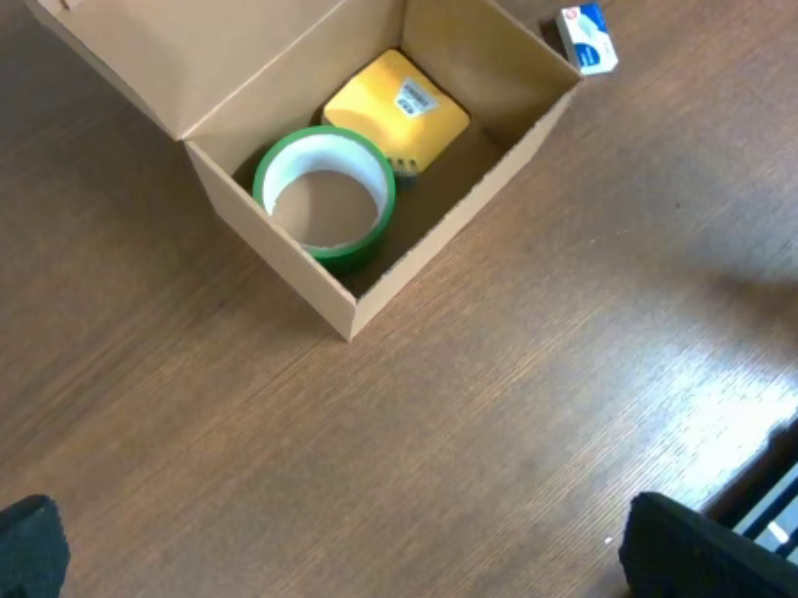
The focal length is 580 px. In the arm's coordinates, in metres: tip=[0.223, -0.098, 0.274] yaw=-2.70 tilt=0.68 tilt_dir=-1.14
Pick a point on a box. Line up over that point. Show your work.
Box: at (230, 68)
Where the gripper would land: (343, 470)
Error right in the picture: about -0.067 m
Error up in the picture: about 0.223 m
Picture right, in the arm's axes = (cos(yaw), sin(yaw)) = (cos(-2.70), sin(-2.70)) = (-0.904, -0.427)
Picture up, in the arm's axes = (-sin(yaw), cos(yaw)) = (0.427, -0.904)
Move = error right * picture right + error up * picture up = -0.067 * (-0.904, -0.427) + 0.223 * (0.427, -0.904) = (0.156, -0.173) m
New position = tip + move = (0.223, -0.098) + (0.156, -0.173) = (0.379, -0.271) m
Length of the move = sqrt(0.156^2 + (-0.173)^2) = 0.233 m
Lined up already (within 0.02 m)? 0.233 >= 0.02, so no
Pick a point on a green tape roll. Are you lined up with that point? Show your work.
Green tape roll: at (317, 149)
Where the gripper would land: (343, 470)
Error right in the picture: about -0.021 m
Error up in the picture: about 0.210 m
Picture right, in the arm's axes = (cos(yaw), sin(yaw)) = (cos(-2.70), sin(-2.70)) = (-0.904, -0.427)
Picture up, in the arm's axes = (-sin(yaw), cos(yaw)) = (0.427, -0.904)
Move = error right * picture right + error up * picture up = -0.021 * (-0.904, -0.427) + 0.210 * (0.427, -0.904) = (0.109, -0.181) m
New position = tip + move = (0.223, -0.098) + (0.109, -0.181) = (0.332, -0.279) m
Length of the move = sqrt(0.109^2 + (-0.181)^2) = 0.211 m
Lined up (within 0.02 m)? 0.211 >= 0.02, so no
